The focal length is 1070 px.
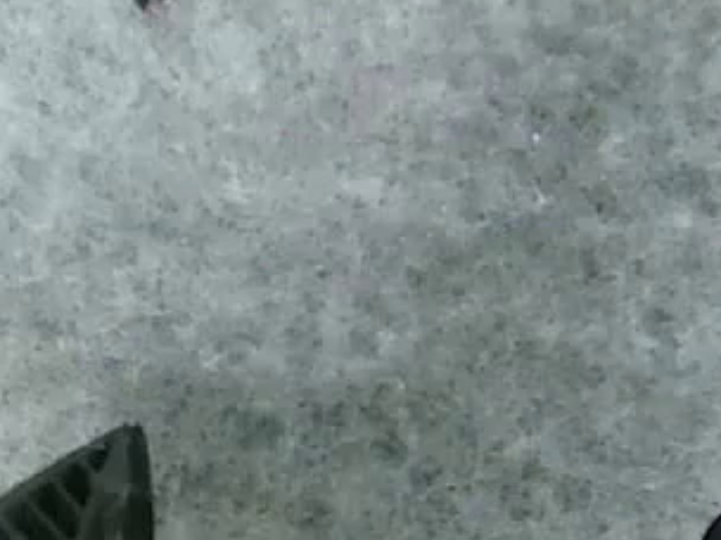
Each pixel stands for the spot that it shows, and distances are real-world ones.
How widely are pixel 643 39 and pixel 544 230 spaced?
3.1 cm

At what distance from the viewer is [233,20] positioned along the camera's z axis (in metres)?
0.142

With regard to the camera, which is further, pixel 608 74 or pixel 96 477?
pixel 608 74

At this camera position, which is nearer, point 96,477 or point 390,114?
point 96,477

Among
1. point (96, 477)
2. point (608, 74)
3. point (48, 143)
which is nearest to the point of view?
point (96, 477)

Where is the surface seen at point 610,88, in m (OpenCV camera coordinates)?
(0.034, -0.025, 0.155)

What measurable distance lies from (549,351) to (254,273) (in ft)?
0.137

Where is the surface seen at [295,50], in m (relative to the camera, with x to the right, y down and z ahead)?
(-0.009, -0.029, 0.144)

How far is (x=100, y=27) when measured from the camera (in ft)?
0.450

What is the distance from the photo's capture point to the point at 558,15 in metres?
0.153

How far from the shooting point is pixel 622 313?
0.499ft

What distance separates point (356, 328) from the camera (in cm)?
14.2

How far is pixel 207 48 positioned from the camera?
141 mm

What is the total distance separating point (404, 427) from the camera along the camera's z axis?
143mm

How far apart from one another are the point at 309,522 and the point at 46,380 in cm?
3.9

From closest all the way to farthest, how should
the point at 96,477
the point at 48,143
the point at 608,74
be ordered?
the point at 96,477
the point at 48,143
the point at 608,74

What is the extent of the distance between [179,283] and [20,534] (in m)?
0.045

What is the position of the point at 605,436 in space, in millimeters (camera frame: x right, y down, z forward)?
(33, 23, 150)

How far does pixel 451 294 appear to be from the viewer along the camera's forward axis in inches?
5.74

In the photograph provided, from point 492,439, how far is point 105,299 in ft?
0.180

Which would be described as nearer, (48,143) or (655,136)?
(48,143)

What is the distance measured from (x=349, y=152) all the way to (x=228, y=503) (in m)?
0.049

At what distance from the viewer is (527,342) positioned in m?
0.148
